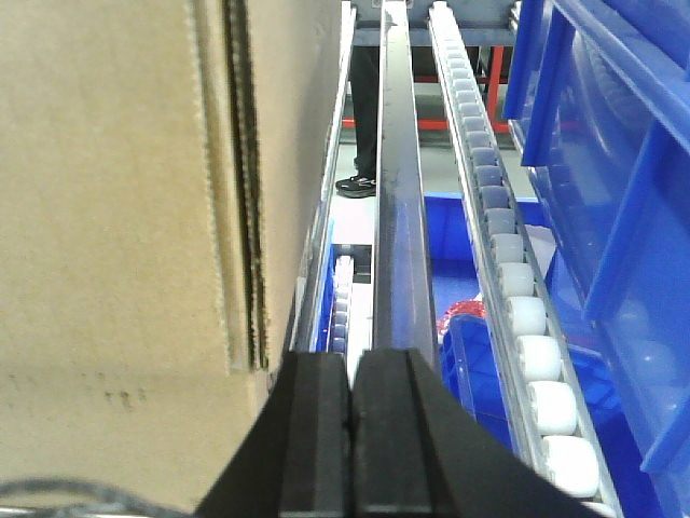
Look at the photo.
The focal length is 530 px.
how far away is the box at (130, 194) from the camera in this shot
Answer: 13.3 cm or so.
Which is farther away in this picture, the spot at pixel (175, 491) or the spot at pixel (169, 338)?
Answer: Farther: the spot at pixel (175, 491)
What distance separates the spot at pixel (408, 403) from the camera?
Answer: Its depth is about 9.0 cm.
